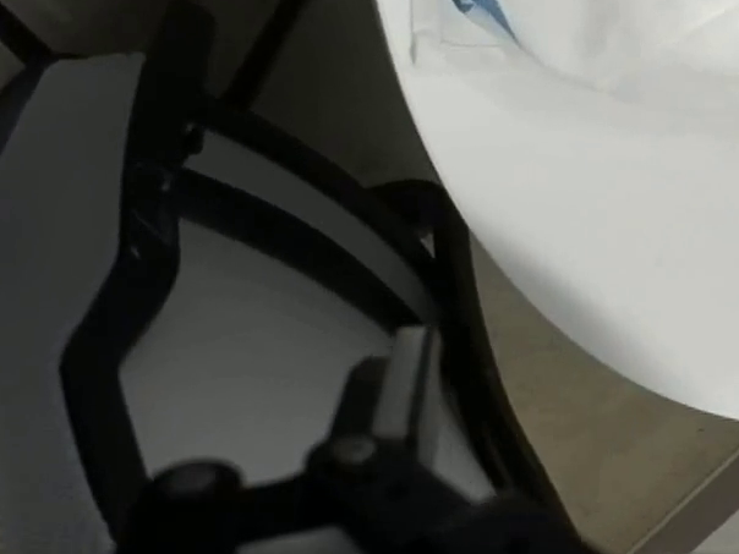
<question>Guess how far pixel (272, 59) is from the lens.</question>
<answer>1.180 meters.</answer>
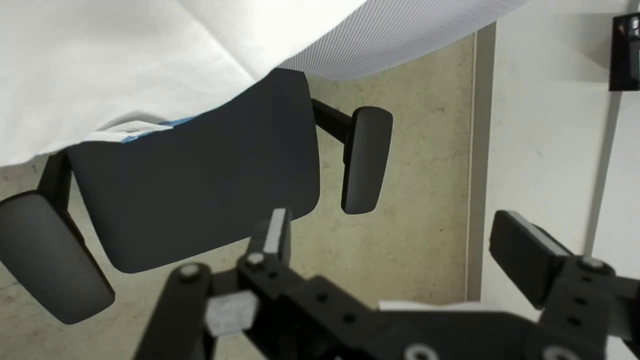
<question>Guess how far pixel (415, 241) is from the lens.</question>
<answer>1.929 meters.</answer>
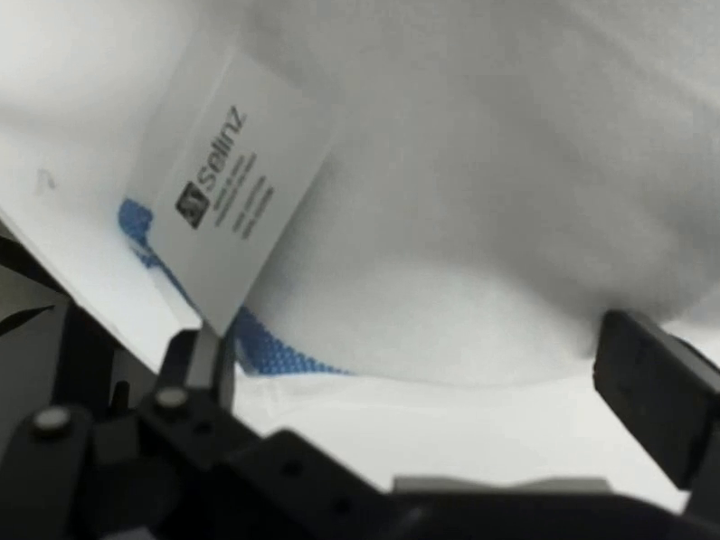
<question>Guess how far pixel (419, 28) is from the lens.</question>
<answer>0.141 meters.</answer>
